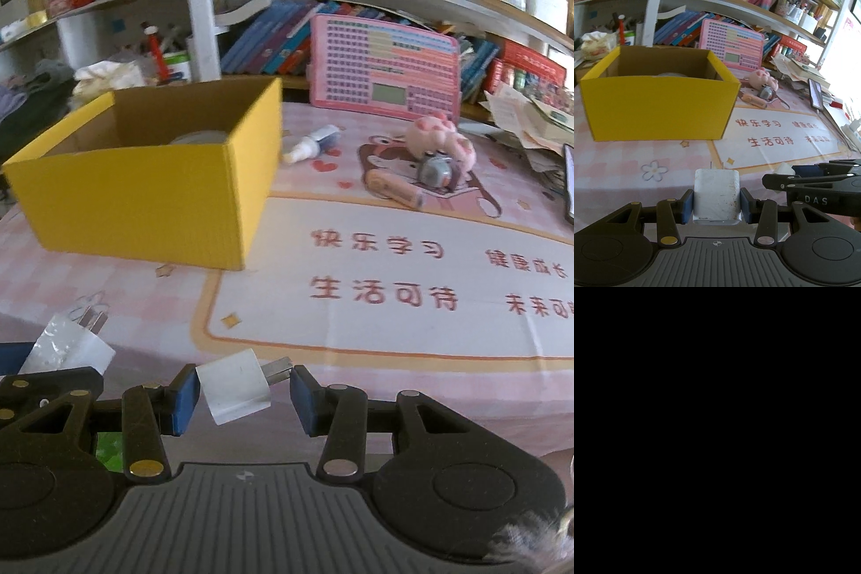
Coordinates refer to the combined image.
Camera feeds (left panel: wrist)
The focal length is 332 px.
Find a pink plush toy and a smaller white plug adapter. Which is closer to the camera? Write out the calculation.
Pink plush toy: at (441, 137), depth ≈ 35.3 cm
Smaller white plug adapter: at (235, 386), depth ≈ 13.1 cm
Comparison: 13.1 < 35.3
Answer: smaller white plug adapter
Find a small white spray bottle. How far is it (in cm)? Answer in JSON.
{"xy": [311, 144], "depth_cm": 39.6}
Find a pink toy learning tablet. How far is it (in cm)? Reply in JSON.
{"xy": [384, 84], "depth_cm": 51.5}
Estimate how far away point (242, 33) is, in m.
0.580
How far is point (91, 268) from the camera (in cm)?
30.9
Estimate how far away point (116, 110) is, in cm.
39.8
